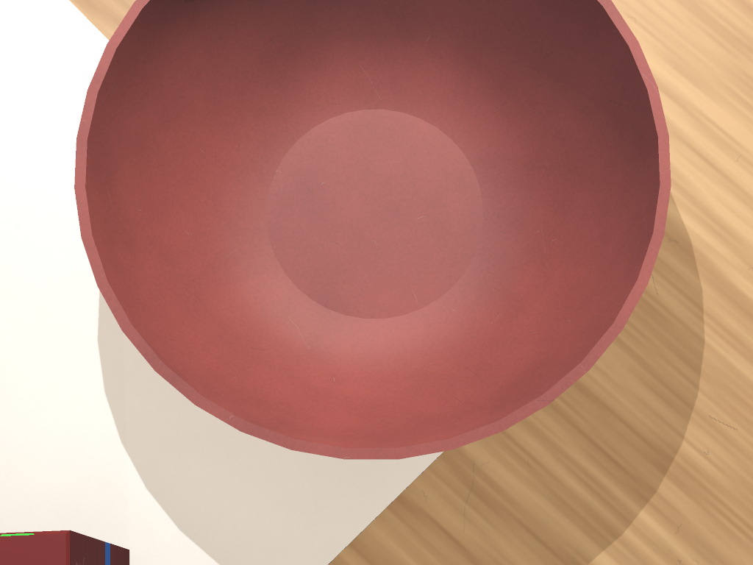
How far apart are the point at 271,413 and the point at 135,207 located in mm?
73

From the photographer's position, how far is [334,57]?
0.483 meters

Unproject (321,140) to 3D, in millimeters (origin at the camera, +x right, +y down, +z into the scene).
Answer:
(-17, -43, 484)

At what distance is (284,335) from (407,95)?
0.084m

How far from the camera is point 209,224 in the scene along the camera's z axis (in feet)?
1.547

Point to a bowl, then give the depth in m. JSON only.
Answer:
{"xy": [372, 209], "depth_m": 0.479}

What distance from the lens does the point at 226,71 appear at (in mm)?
472

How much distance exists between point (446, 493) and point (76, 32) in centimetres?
18.5

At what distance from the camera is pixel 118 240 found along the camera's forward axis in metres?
0.439

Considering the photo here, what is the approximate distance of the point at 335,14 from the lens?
476mm

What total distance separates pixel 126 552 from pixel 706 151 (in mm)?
213

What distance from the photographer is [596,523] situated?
463mm

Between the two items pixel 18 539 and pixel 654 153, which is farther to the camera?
pixel 654 153

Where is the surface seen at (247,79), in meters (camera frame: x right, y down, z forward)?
(-0.039, -0.061, 0.477)

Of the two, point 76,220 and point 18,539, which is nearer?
point 18,539

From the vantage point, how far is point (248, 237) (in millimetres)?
476

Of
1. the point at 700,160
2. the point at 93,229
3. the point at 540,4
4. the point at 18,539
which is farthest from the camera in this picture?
the point at 700,160

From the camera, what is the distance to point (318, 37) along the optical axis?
1.572ft
